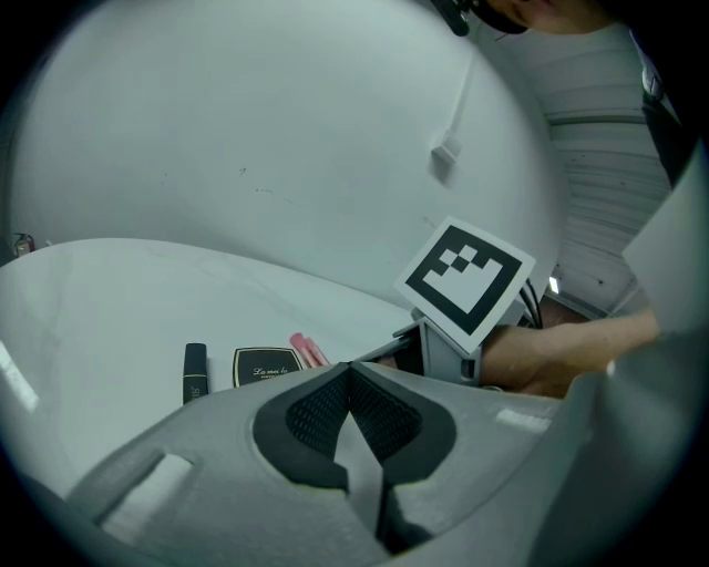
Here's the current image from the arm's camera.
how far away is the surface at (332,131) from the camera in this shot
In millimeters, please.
363
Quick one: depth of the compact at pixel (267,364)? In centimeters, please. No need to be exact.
14
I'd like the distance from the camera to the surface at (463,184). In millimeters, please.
523
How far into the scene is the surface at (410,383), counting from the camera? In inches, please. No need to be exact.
3
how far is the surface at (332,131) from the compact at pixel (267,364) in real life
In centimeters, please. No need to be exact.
54
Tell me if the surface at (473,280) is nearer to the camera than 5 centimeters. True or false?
False
